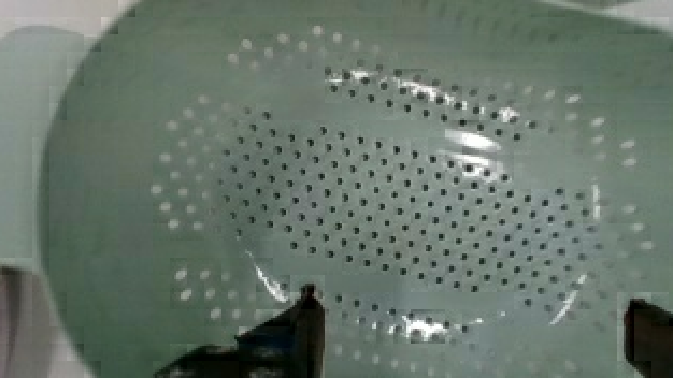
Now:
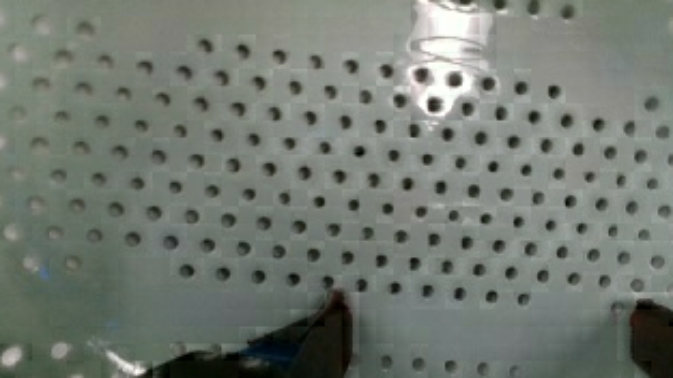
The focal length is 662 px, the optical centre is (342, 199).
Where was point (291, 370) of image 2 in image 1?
on the gripper
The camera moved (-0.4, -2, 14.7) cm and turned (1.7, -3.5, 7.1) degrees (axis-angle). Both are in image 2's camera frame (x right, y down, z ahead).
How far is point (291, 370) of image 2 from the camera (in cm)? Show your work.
Same point in image 1: it moves with the camera, so can't triangulate
Estimated depth: about 11.8 cm
